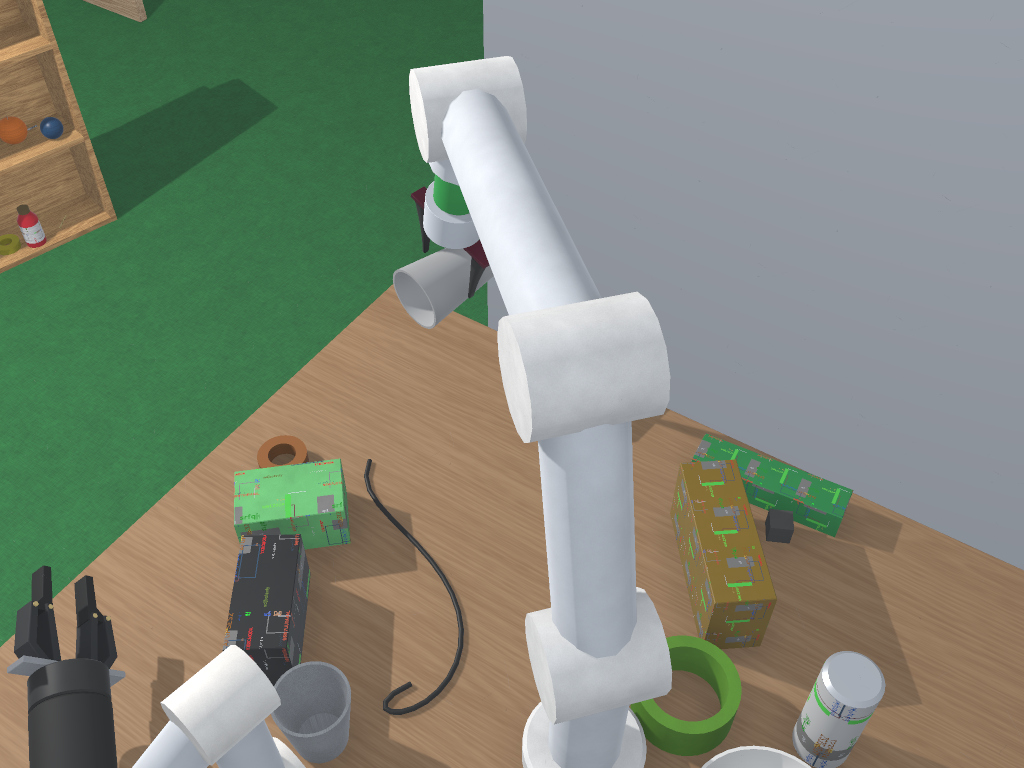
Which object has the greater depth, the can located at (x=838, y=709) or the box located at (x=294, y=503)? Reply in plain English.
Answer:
Of the can located at (x=838, y=709) and the box located at (x=294, y=503), the one farther from the camera is the box.
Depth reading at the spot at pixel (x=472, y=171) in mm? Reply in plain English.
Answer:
The camera is separated from the spot at pixel (x=472, y=171) by 857 mm.
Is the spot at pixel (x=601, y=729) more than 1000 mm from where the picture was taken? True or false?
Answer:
False.
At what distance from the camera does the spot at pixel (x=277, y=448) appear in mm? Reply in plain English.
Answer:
Judging by eye, the spot at pixel (x=277, y=448) is 1210 mm from the camera.
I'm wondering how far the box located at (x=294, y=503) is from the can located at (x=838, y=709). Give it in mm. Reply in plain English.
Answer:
The 3D distance between the can located at (x=838, y=709) and the box located at (x=294, y=503) comes to 571 mm.
